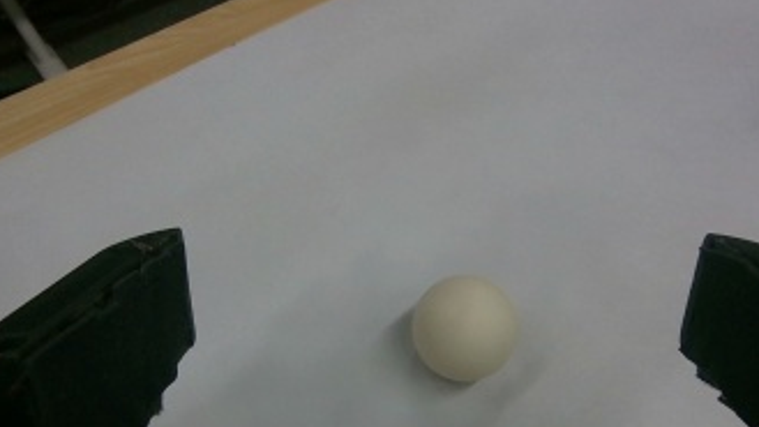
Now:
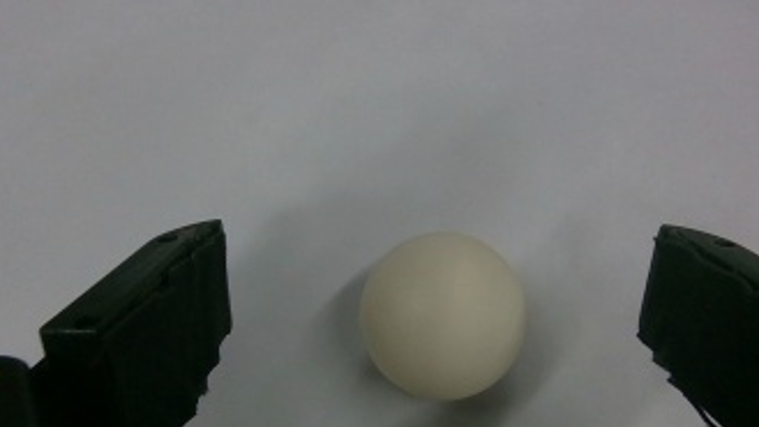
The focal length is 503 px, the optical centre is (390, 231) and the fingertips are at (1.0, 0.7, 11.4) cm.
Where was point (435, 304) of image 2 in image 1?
[460, 308]
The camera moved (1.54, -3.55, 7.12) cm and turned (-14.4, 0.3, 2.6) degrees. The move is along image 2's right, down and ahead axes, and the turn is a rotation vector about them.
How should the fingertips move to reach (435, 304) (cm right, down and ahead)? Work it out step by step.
In image 1: (460, 308)
Lens distortion: small
Corrected for the turn = (460, 308) rotated by (14.4, -0.3, -2.6) degrees = (457, 178)
Disparity in y = 178 - 304 = -126 px
Pixels from centre = 178 - 231 = -53 px
Depth = (focal length * move down - pixels from centre * move ahead) / disparity = (503 * (-3.55) - (-53) * 7.12) / (-126) = (-1785.65 - (-377.36)) / (-126) = -1408.29 / (-126) = 11.2 cm
Right of the camera = (x - centre x) * depth / focal length = (435 - 390) * 11.2 / 503 = 1.0 cm
Down from the camera = (y - centre y) * depth / focal length = (304 - 231) * 11.2 / 503 = 1.6 cm
Offset = (right, down, depth) - fingertips = (1.0, 1.6, 11.2) - (1.0, 0.7, 11.4) = (0.0, 0.9, -0.2) cm
Between the fingers? yes
